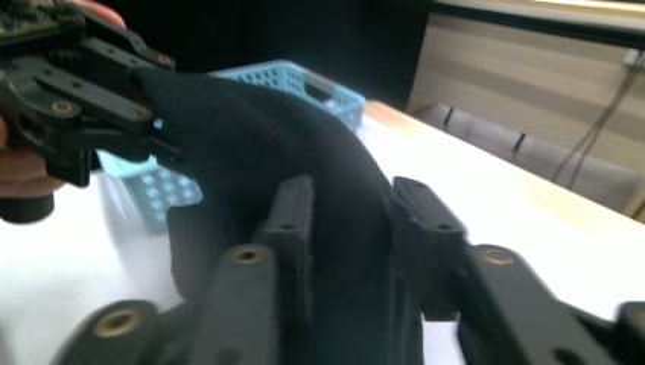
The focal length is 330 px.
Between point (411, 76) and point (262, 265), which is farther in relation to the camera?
point (411, 76)

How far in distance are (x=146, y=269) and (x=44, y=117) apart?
0.745 feet

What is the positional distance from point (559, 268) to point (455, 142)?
0.888 ft

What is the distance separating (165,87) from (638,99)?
149.6 centimetres

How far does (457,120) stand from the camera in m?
2.062

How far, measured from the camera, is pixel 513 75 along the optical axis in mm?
1344

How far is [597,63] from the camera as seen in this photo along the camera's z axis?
3.725 feet

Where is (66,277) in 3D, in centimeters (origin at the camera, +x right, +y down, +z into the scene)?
(-23.1, 8.7, 29.6)

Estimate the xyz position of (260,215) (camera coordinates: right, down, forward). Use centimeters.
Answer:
(-2.1, 1.2, 11.5)

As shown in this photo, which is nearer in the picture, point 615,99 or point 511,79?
point 615,99

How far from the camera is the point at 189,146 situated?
0.366 feet

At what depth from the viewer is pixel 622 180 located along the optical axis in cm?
151.4

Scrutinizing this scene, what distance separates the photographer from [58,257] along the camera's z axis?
313mm

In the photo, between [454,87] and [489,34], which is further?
[454,87]

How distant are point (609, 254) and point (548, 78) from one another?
47.07 inches

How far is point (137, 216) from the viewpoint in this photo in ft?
1.184

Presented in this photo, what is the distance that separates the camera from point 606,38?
0.808m

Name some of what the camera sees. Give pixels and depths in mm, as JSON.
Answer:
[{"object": "fabric", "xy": [305, 152], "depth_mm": 112}]
